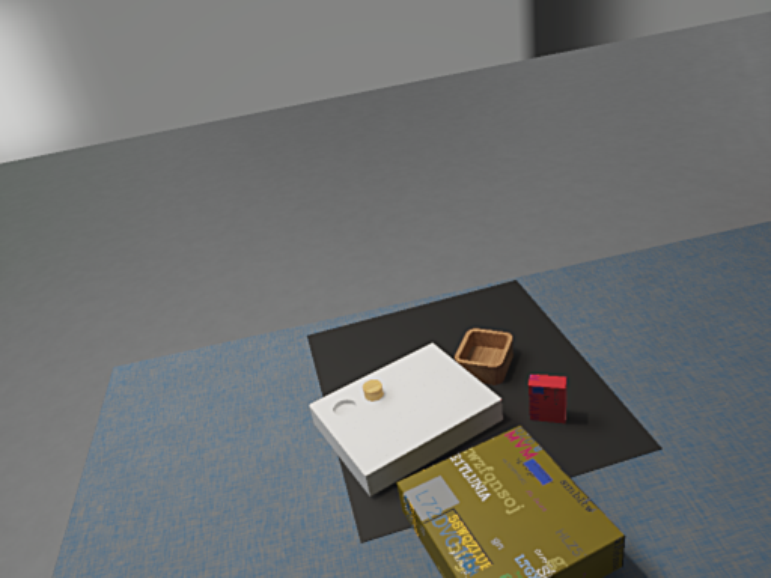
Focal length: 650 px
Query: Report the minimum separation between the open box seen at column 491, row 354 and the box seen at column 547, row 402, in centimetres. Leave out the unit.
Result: 5.8
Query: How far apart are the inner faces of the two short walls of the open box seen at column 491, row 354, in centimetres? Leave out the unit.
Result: 6.1
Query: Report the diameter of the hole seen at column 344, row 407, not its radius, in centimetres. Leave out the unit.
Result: 2.8
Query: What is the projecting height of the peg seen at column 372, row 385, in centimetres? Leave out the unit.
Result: 1.4
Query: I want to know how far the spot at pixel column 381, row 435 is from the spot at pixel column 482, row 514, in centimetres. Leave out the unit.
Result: 15.6
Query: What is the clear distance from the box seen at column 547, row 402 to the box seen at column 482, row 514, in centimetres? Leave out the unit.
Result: 5.2
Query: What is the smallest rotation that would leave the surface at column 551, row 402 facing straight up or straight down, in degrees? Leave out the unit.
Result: 90
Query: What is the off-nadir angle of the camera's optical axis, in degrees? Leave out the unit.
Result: 58
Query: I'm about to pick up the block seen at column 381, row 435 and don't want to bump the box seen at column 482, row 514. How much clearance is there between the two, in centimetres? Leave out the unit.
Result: 3.7
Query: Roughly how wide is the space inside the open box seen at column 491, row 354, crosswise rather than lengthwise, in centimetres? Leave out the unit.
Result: 5.1
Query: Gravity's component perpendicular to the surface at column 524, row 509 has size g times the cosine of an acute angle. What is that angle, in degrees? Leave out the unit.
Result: 0
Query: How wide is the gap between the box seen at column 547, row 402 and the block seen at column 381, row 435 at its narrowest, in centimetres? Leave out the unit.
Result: 3.0
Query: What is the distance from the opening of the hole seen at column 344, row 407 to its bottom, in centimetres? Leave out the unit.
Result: 0.7
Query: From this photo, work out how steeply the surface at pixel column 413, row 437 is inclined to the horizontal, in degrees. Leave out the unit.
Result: 1
